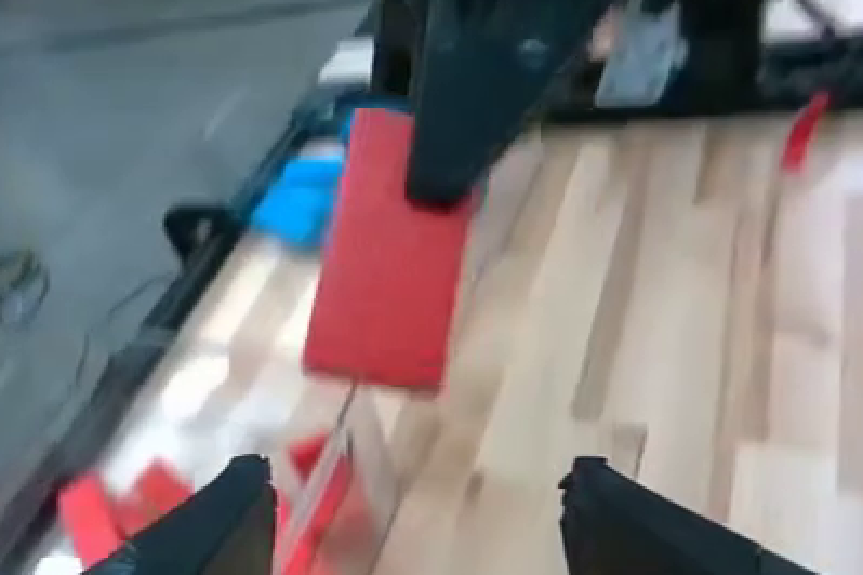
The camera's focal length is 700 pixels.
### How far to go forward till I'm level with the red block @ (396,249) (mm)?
47 mm

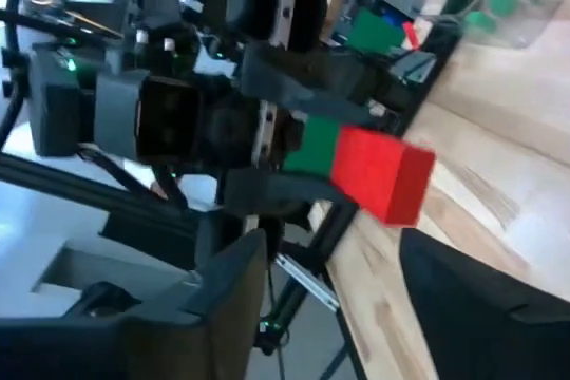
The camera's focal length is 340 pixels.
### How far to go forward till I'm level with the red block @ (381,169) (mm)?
30 mm

